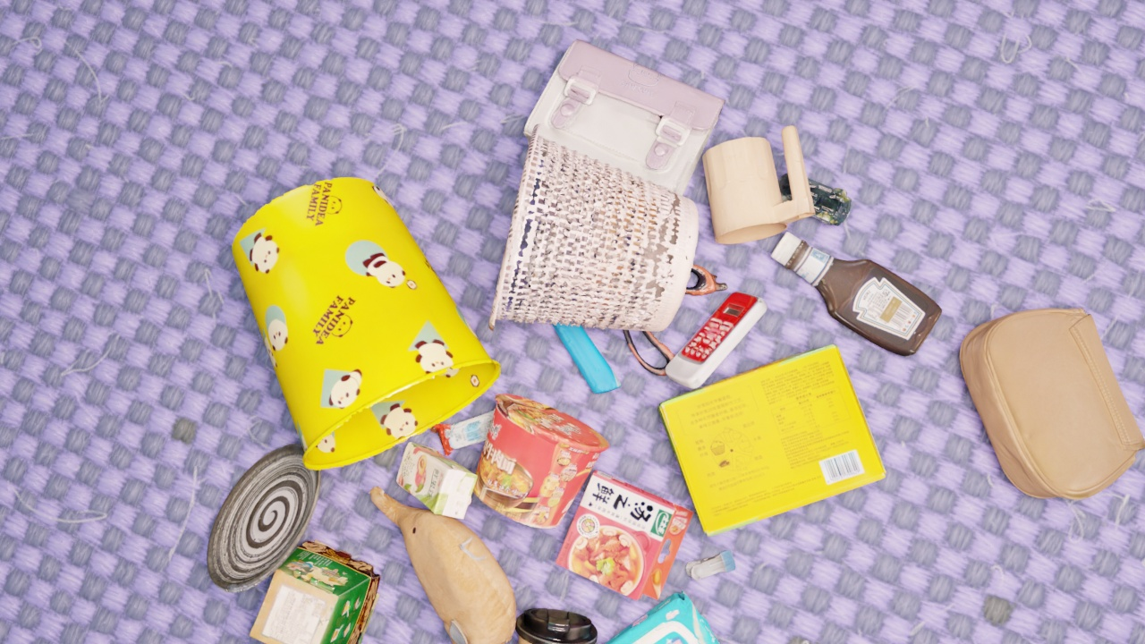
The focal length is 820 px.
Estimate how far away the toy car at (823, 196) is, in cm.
96.8
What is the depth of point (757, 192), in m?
0.895
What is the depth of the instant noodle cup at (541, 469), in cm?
92.0
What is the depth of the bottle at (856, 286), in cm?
95.0
